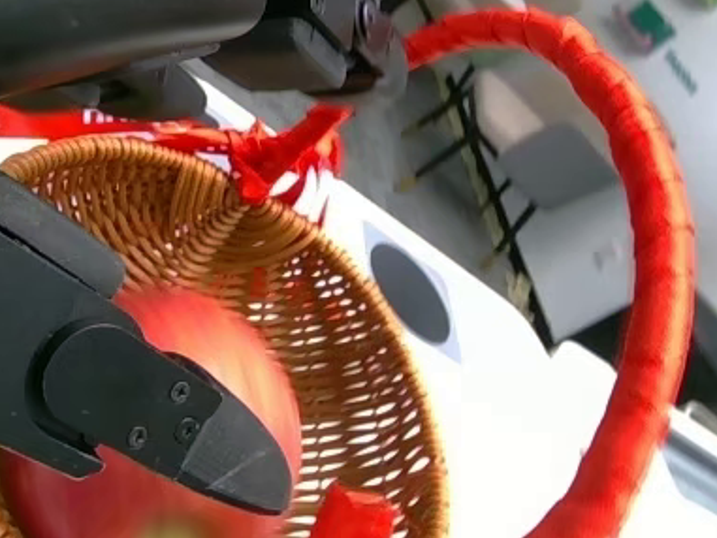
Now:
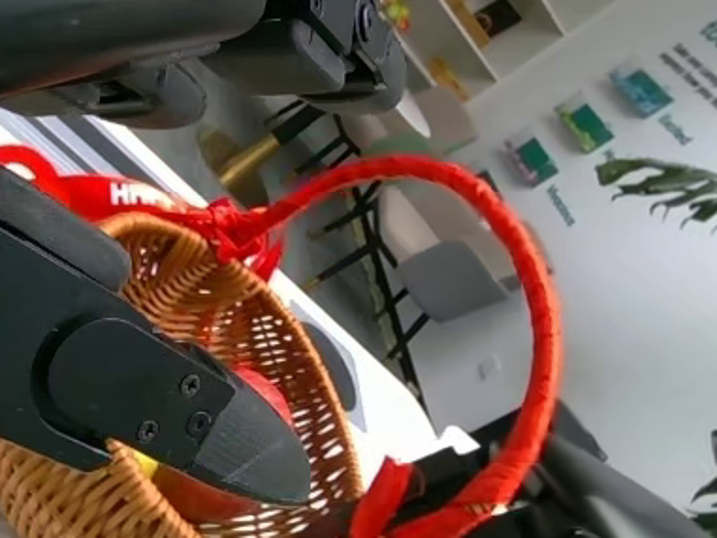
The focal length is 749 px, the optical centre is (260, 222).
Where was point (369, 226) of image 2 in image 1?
[466, 116]
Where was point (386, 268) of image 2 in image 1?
[487, 158]
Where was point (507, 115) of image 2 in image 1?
out of view
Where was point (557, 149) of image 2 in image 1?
[675, 8]
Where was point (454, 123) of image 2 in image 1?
out of view
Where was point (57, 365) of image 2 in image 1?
on the gripper
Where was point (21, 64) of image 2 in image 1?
on the gripper
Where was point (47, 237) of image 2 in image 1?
on the gripper
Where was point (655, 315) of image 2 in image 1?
out of view
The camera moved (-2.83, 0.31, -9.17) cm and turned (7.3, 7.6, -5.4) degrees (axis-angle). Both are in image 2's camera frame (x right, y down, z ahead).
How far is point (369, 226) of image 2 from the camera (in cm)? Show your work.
In image 1: (466, 116)
Lens distortion: small
With the camera's turn undone = (466, 116) rotated by (-7.3, -7.6, 5.4) degrees = (365, 228)
Parallax in x = 365 - 369 = -4 px, too small to triangulate
Depth by eye ≈ 330.5 cm
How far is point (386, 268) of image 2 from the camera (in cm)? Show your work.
In image 1: (487, 158)
Lens distortion: small
With the camera's turn undone = (487, 158) rotated by (-7.3, -7.6, 5.4) degrees = (382, 270)
Parallax in x = 382 - 386 = -4 px, too small to triangulate
Depth by eye ≈ 325.5 cm
